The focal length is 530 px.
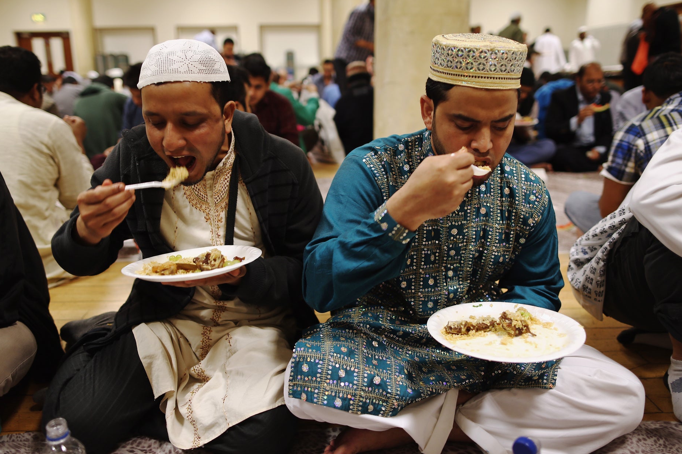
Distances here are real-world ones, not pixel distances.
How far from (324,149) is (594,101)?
3509 millimetres

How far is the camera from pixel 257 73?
434 cm

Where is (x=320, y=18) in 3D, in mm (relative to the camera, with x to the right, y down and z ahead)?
(-665, -6610, 16948)

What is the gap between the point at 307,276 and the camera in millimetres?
1575

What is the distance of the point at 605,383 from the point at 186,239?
140 centimetres

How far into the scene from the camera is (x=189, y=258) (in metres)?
1.65

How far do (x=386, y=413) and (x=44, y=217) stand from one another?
8.22ft

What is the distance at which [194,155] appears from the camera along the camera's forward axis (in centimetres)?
160

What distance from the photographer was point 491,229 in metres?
1.69

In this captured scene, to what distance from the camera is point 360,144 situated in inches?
250

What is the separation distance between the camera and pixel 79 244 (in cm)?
157

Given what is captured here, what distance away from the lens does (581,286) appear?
2.23 meters

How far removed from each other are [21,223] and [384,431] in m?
1.47

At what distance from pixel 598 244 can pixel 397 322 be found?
1.03m

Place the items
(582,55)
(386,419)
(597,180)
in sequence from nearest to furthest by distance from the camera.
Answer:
(386,419), (597,180), (582,55)

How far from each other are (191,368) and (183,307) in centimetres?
21

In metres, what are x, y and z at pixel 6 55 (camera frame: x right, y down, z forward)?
(-1.79, -0.92, 2.81)

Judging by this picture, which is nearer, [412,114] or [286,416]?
[286,416]

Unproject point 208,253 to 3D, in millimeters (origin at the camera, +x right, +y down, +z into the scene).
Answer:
(-408, 82, 1623)

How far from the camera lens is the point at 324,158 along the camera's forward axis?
7.57 m

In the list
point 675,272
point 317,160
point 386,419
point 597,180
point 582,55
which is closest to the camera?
point 386,419

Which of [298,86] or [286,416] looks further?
[298,86]

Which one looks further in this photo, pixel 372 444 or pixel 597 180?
pixel 597 180
